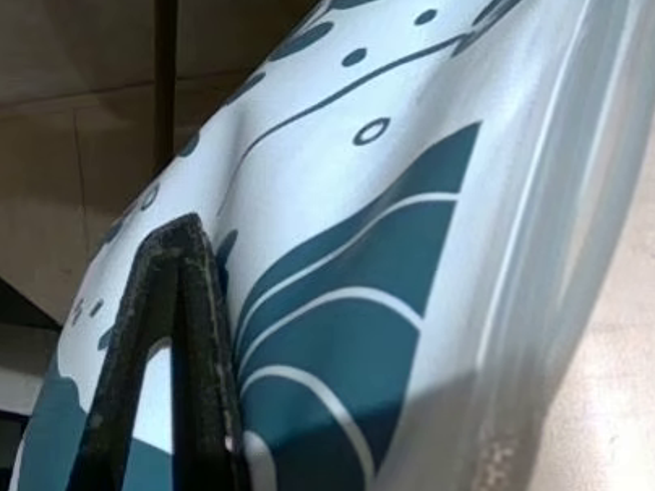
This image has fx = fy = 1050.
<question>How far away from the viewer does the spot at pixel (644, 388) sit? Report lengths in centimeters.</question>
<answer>About 33.6 centimeters.</answer>
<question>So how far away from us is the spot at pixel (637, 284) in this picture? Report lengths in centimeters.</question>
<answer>About 34.8 centimeters.</answer>
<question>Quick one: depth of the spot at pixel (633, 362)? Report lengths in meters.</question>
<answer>About 0.339 meters.</answer>
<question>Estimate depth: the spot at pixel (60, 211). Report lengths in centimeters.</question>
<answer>About 117.2 centimeters.</answer>
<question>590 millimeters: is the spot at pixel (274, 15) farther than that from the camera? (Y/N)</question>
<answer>Y.</answer>
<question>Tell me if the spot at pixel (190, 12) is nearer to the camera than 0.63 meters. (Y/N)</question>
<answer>N.</answer>
